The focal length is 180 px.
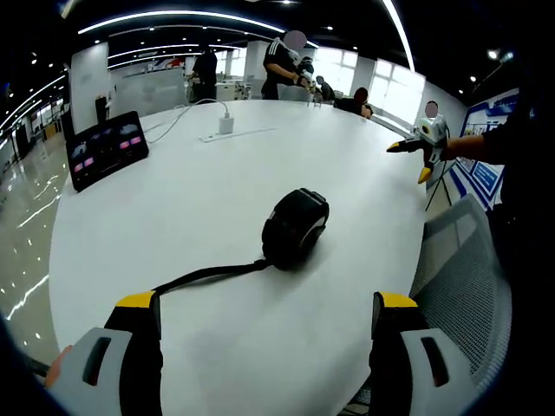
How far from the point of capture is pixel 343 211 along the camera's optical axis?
0.340 meters

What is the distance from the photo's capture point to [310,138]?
632 mm

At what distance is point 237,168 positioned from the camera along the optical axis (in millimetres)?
390

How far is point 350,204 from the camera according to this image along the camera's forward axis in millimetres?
359

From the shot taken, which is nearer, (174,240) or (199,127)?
(174,240)

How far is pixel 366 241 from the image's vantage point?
0.948ft

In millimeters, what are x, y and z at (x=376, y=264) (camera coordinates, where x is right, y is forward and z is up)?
(169, 254, -87)

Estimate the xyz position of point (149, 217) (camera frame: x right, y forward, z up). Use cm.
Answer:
(-19.8, 24.7, -1.0)

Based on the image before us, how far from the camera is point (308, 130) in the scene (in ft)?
2.326

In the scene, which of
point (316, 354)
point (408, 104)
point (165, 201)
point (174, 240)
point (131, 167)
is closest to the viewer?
point (316, 354)

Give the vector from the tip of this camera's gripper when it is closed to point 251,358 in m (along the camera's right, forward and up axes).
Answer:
(-0.024, 0.021, -0.087)

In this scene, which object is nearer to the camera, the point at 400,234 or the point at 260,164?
the point at 400,234

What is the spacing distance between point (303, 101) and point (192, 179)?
158.8 cm

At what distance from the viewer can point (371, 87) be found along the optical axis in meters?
3.621

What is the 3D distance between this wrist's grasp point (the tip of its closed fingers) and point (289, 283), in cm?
10.1

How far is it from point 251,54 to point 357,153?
6080 mm

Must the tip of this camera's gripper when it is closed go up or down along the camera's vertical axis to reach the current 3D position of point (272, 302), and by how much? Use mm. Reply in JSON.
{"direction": "down", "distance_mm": 45}

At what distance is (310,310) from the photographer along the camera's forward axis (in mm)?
186

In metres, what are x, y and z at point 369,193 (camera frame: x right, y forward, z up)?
(0.239, 0.406, 0.043)

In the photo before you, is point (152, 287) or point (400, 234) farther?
point (400, 234)

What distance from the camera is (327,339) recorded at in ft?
0.536

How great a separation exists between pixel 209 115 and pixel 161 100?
425 mm

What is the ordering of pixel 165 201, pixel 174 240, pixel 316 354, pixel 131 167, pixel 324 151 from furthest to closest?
pixel 324 151, pixel 131 167, pixel 165 201, pixel 174 240, pixel 316 354

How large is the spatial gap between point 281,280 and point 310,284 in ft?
0.125

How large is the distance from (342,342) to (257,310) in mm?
109

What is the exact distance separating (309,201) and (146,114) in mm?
1076

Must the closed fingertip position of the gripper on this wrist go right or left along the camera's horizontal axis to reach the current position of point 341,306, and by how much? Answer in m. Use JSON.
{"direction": "right", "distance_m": 0.082}
